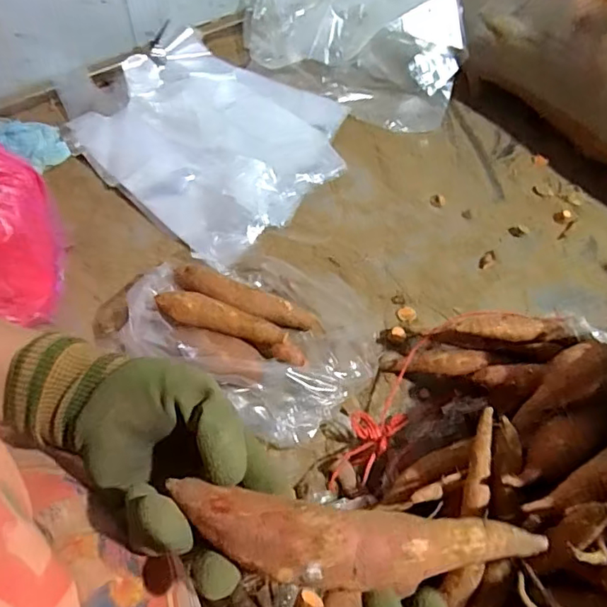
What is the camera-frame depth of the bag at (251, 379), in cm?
55.1
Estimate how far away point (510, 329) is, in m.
0.509
